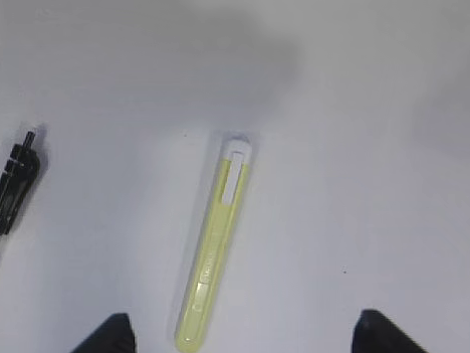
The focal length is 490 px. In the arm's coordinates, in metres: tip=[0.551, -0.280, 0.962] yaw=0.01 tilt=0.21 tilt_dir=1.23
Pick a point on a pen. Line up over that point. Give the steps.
Pen: at (21, 166)
Where the gripper would land: (215, 201)
Offset right in the image ≈ -0.102 m
Offset up in the image ≈ 0.020 m
Image right, in the arm's axes = (cos(yaw), sin(yaw)) = (cos(0.01), sin(0.01)) = (1.000, 0.010)
Image up, in the arm's axes = (-sin(yaw), cos(yaw)) = (-0.010, 1.000)
Move = offset right × image right + offset up × image up = -0.102 × (1.000, 0.010) + 0.020 × (-0.010, 1.000) = (-0.102, 0.019) m
New position = tip + move = (0.551, -0.280) + (-0.102, 0.019) = (0.449, -0.261) m
Length of the move = √((-0.102)² + 0.019²) = 0.104 m
Lined up before moving (within 0.02 m)? 0.104 ≥ 0.02, so no
